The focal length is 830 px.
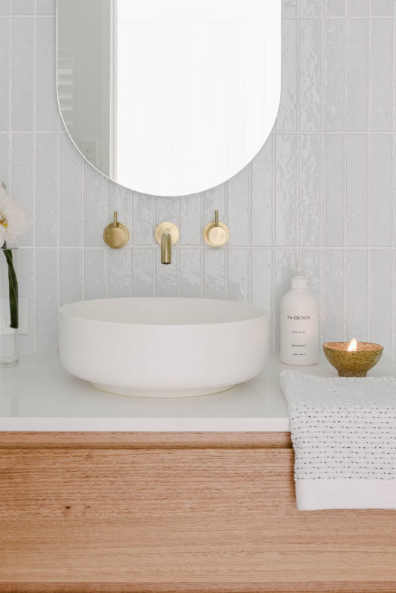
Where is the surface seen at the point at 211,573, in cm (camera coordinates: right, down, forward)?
(2, 41, 128)

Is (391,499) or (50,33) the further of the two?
(50,33)

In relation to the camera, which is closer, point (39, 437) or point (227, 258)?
point (39, 437)

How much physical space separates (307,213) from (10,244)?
1.99ft

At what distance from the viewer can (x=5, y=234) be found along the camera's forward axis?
4.85 feet

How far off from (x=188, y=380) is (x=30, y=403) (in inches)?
10.1

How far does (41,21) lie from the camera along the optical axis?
167 cm

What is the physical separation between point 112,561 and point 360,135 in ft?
3.17

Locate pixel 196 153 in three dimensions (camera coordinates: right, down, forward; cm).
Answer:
(0, -29, 170)

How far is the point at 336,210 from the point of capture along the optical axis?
173 cm

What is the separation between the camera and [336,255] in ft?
5.69

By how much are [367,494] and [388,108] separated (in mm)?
829

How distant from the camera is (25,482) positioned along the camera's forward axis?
49.8 inches

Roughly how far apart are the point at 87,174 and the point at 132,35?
299mm

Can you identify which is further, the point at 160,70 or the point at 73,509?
the point at 160,70

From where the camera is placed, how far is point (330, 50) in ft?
5.54

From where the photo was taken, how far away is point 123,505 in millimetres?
1269

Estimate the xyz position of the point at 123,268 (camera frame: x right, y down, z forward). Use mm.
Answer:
(-153, -59, 1718)

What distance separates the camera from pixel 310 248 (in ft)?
5.68

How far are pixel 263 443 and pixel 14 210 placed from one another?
615 mm

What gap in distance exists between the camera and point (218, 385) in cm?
134
